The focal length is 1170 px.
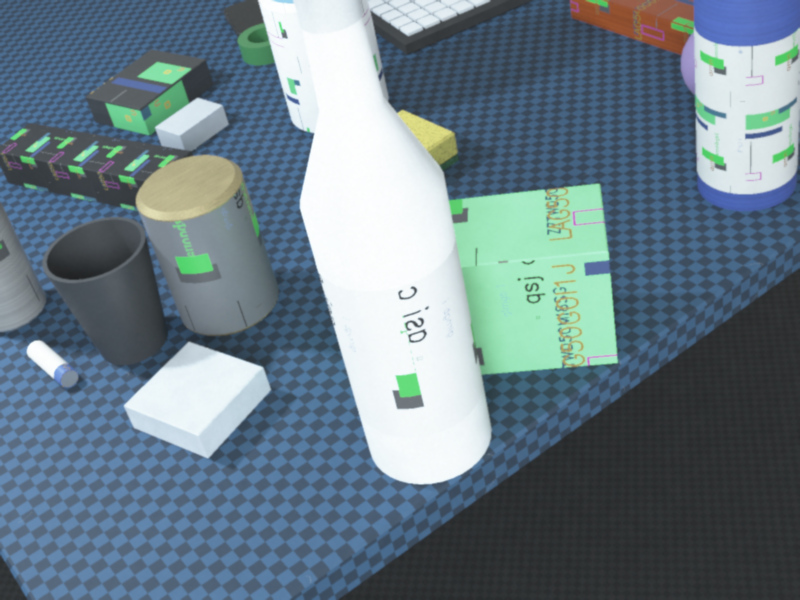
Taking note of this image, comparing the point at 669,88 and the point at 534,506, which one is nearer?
the point at 669,88

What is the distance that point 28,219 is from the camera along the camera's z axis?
999 mm

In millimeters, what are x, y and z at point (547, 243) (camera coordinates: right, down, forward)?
(88, -34, 698)

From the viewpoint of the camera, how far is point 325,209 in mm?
579

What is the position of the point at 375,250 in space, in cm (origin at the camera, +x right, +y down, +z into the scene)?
(-1.2, -2.5, 58.0)

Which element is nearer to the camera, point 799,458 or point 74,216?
point 74,216

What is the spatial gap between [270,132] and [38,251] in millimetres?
226

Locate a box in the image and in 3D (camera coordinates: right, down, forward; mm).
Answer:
(83,164), at (-266, -114, 982)

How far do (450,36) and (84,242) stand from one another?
452 millimetres

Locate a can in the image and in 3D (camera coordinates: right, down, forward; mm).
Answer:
[208,244], at (-127, -37, 776)

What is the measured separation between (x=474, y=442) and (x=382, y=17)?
0.580m

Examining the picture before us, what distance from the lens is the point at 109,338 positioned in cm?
80.5

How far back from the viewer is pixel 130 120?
1.074 m

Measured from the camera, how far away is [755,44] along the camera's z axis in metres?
0.748

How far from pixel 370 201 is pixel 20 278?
39.7 centimetres

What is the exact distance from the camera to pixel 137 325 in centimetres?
80.4

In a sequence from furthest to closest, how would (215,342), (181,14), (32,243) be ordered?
(181,14)
(32,243)
(215,342)

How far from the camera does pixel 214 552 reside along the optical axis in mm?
680

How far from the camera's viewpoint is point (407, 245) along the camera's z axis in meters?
0.583
